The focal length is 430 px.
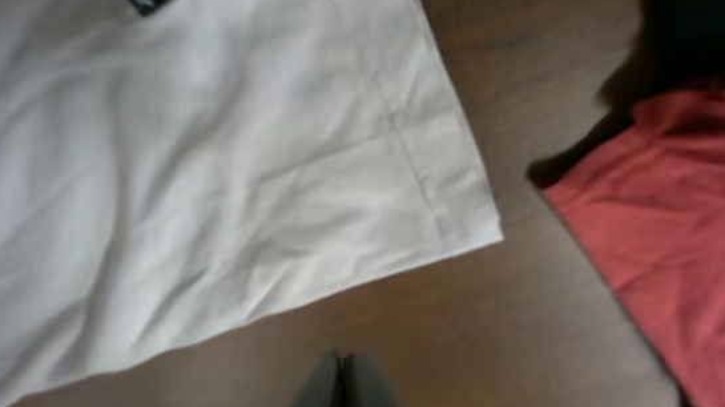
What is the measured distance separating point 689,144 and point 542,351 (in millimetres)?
129

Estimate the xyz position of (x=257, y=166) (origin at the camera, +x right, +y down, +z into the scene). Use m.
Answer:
(-0.048, -0.017, 0.196)

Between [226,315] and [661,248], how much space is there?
8.42 inches

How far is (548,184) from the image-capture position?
192mm

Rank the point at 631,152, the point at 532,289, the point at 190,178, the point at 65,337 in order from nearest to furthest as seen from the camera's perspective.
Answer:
the point at 631,152, the point at 190,178, the point at 532,289, the point at 65,337

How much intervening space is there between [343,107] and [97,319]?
0.187 m

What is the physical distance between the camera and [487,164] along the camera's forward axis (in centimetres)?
19.4

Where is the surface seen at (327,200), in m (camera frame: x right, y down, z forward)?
(-0.016, -0.001, 0.201)

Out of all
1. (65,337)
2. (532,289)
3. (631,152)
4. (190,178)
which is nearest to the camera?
(631,152)

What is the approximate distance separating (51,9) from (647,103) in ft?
0.780

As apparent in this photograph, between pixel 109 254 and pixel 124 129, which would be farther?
pixel 109 254

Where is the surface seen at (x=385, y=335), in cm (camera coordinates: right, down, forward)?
(1.2, 7.2, 23.5)

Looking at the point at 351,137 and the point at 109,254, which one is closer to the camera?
the point at 351,137

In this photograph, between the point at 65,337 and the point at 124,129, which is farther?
the point at 65,337

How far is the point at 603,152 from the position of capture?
0.597 ft

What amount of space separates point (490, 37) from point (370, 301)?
13.6cm

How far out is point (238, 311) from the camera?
23.1cm

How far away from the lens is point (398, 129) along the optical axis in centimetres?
18.7

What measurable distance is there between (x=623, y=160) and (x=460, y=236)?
0.073 m

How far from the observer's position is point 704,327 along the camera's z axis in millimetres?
206

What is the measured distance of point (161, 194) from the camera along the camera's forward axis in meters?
0.203

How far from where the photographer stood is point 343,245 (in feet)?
0.692

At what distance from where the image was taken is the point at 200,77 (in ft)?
0.591
